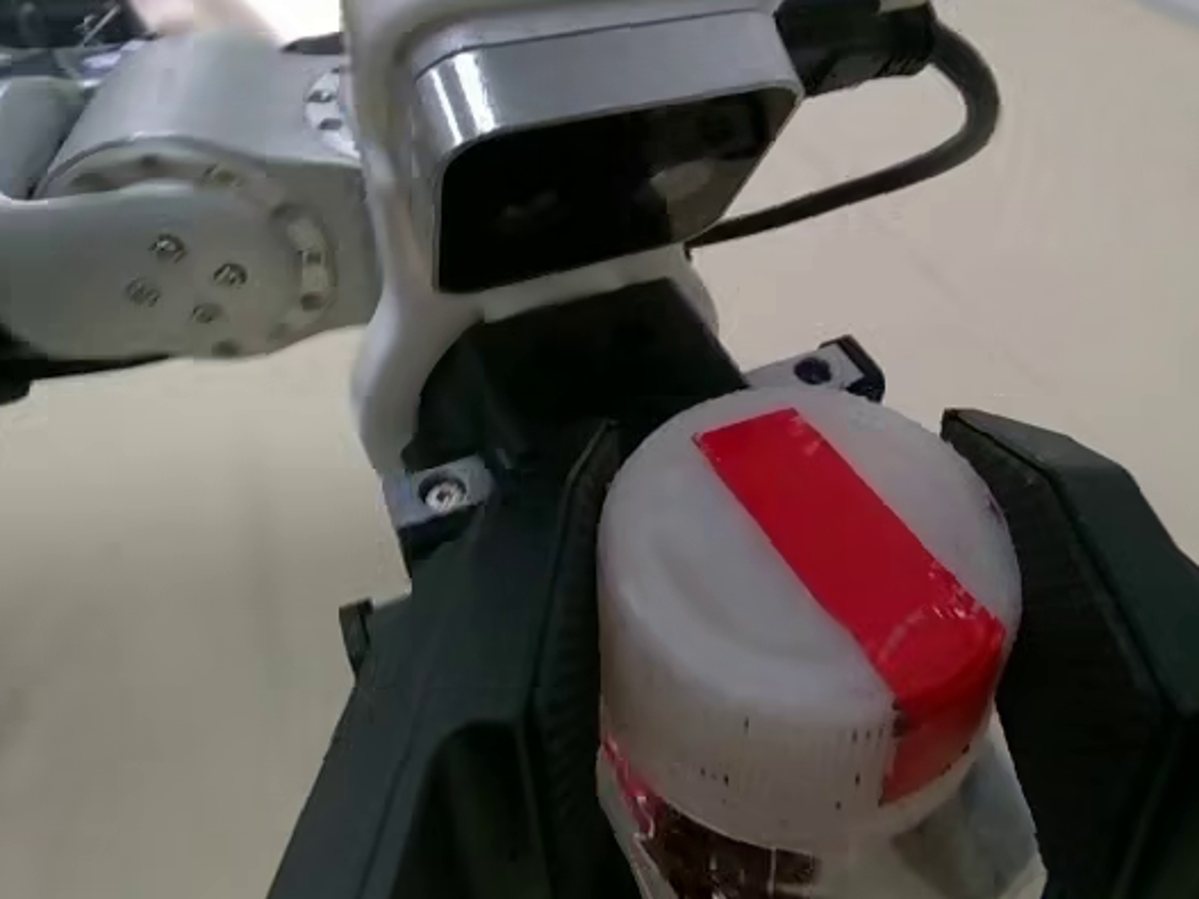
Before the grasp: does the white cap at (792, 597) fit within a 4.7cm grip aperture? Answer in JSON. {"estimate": true}
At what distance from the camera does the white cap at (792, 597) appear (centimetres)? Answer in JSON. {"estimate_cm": 7.5}
